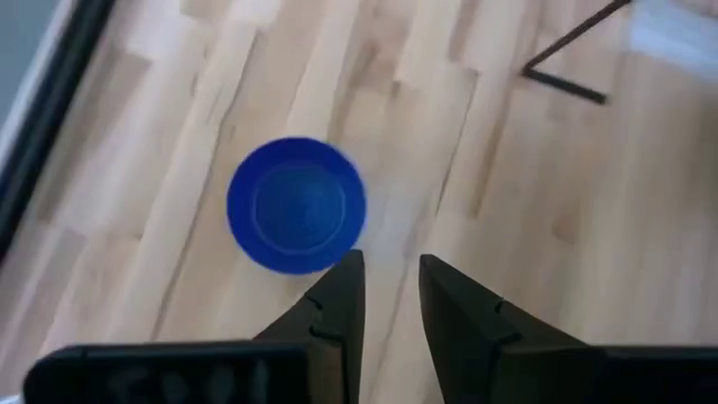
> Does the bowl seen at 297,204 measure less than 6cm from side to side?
no
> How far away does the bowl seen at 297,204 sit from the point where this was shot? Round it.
about 36cm
